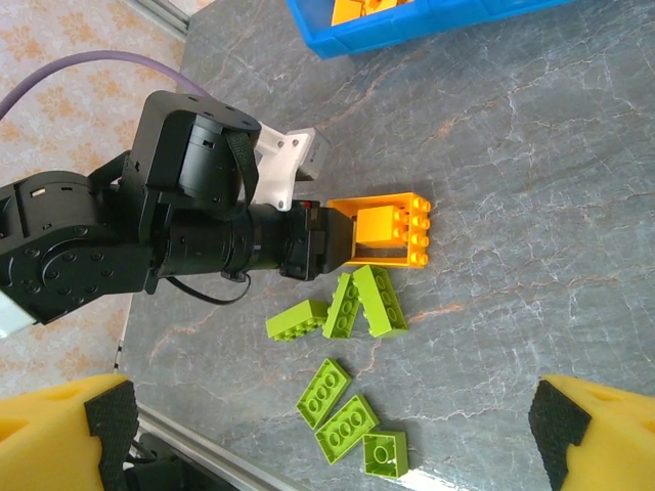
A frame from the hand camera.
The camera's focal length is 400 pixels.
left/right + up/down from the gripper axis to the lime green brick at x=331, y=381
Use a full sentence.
The alignment correction needed for the lime green brick at x=331, y=381 in the gripper's frame is 0.1 cm left and 22.2 cm down.

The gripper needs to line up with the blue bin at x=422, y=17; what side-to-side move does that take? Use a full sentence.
I need to move sideways to line up with the blue bin at x=422, y=17, and the move is 8.3 cm right.

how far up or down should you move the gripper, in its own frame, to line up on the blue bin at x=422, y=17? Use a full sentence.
For the arm to point straight at the blue bin at x=422, y=17, its up/down shift in the gripper's own frame is 9.8 cm up.

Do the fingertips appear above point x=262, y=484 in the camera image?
Yes.

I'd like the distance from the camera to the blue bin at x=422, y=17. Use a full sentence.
The camera depth at the blue bin at x=422, y=17 is 36.5 cm.

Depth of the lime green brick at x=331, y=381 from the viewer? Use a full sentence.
The lime green brick at x=331, y=381 is at a depth of 39.3 cm.

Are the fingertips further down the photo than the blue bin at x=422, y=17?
Yes.

